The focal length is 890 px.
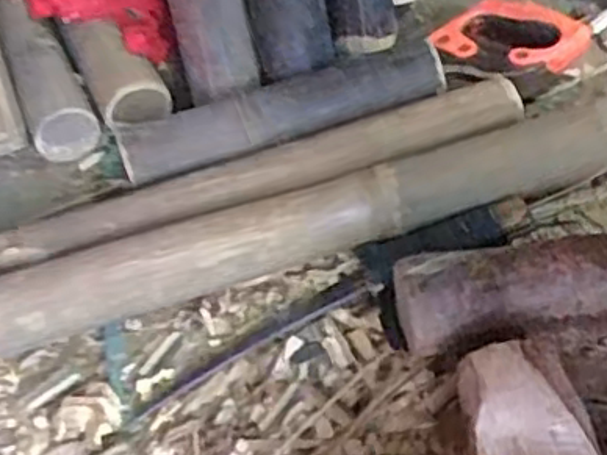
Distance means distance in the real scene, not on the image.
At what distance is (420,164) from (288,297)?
0.444 feet

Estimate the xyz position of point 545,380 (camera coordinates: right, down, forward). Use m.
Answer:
(0.137, 0.087, 0.494)

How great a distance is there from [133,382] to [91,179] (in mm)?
221

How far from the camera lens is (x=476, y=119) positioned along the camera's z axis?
0.670 m

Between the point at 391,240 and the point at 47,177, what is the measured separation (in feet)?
1.029

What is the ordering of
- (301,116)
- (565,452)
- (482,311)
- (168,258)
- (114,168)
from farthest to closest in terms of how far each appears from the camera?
(114,168) → (301,116) → (168,258) → (482,311) → (565,452)

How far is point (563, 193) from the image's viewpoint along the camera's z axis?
652mm

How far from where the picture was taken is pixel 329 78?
2.277 ft

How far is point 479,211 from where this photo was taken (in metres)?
0.628

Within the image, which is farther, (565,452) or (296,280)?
(296,280)

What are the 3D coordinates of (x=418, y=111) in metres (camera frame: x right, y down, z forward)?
(0.090, -0.091, 0.685)

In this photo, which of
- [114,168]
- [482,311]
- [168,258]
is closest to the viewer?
[482,311]

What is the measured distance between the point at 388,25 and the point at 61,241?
34.7 centimetres

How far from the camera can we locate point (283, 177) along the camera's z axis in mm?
659

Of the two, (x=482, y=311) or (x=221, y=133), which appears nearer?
(x=482, y=311)

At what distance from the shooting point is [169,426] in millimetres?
578

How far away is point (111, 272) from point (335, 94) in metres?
0.219

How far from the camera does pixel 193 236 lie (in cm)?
61.4

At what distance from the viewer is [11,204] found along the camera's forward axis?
2.514ft

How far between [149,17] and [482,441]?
1.628ft

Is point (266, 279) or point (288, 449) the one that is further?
point (266, 279)

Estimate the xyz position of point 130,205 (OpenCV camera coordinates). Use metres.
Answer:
(-0.123, -0.016, 0.649)

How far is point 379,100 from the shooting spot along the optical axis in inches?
27.24
